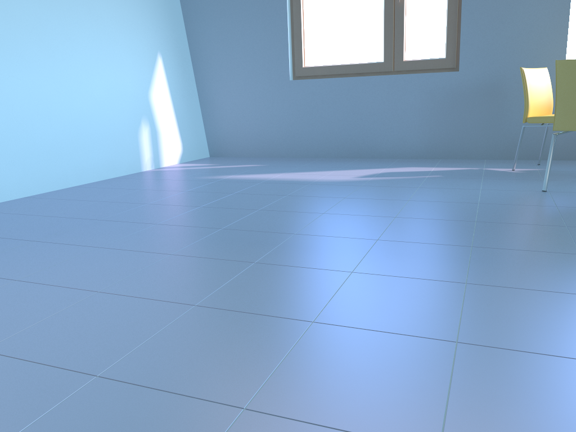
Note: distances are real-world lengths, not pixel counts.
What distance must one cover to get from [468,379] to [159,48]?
4.20m

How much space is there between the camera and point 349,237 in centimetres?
204

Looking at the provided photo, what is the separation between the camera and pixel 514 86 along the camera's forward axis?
3.91m

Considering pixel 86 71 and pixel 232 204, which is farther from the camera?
pixel 86 71

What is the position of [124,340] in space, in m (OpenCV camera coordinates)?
(-0.40, 0.31, 1.23)

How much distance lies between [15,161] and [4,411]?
2592 mm

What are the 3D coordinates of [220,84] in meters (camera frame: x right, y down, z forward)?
(-0.65, -1.28, 4.86)

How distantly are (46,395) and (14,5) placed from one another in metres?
2.99

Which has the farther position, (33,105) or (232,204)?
(33,105)

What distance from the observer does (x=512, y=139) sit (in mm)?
4002

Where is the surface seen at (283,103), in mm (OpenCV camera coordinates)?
(-45, -1054, 4663)

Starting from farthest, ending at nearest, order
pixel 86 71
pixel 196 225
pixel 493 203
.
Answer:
pixel 86 71 > pixel 493 203 > pixel 196 225

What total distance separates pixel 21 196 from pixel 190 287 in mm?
2201

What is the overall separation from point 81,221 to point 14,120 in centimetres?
113

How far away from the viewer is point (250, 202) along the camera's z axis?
2.78 metres

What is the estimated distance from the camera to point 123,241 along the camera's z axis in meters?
2.11

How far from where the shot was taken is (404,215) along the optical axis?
7.72ft

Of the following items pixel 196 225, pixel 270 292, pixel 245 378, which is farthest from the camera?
pixel 196 225

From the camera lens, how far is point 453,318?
4.18ft

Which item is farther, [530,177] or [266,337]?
[530,177]

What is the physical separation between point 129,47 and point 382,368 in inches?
150

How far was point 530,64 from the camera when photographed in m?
3.83

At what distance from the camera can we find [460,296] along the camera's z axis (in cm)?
141
